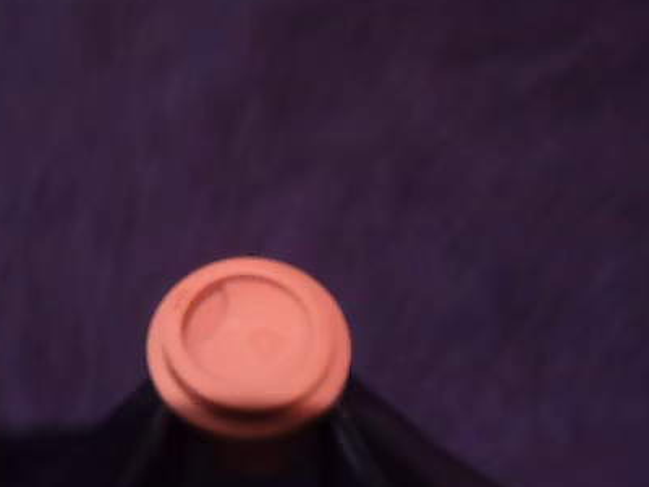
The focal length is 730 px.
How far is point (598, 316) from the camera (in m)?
0.172
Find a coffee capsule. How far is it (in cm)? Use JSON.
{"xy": [250, 343], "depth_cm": 9.4}
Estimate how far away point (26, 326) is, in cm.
15.7
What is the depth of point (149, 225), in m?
0.174
